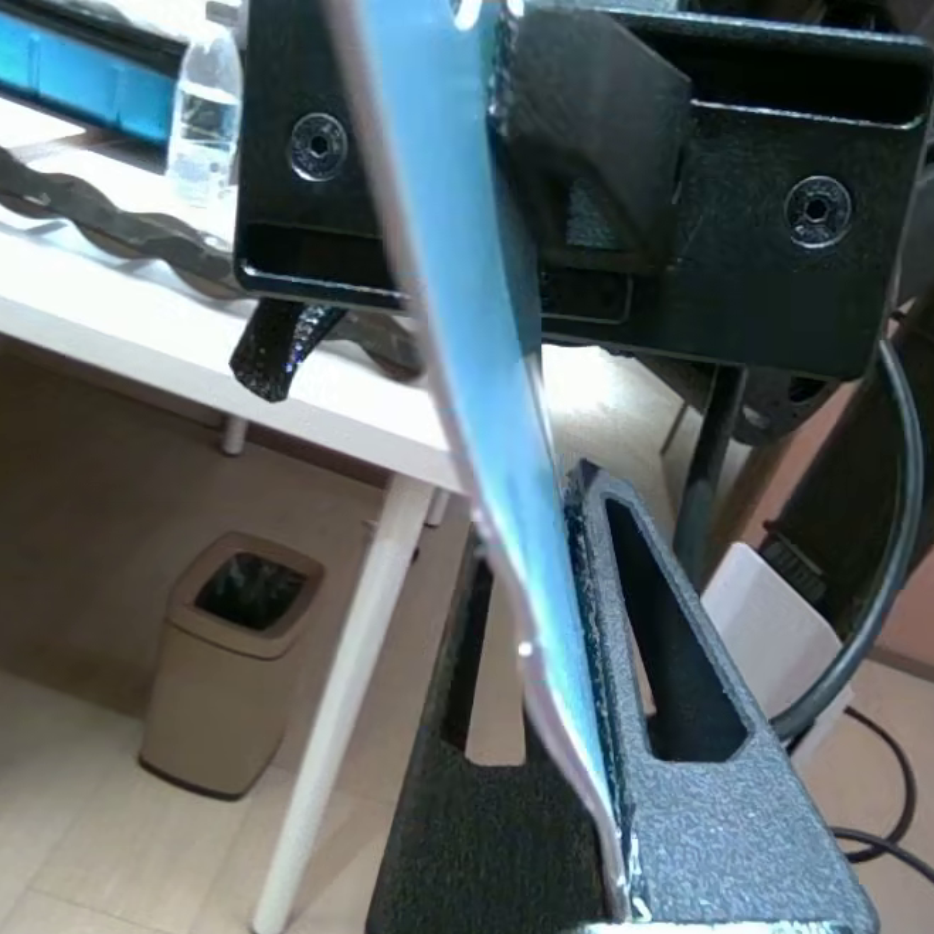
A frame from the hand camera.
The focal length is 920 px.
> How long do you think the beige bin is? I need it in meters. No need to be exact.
0.4
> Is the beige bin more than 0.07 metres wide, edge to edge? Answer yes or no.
Yes
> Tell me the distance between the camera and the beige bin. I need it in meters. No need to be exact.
1.2
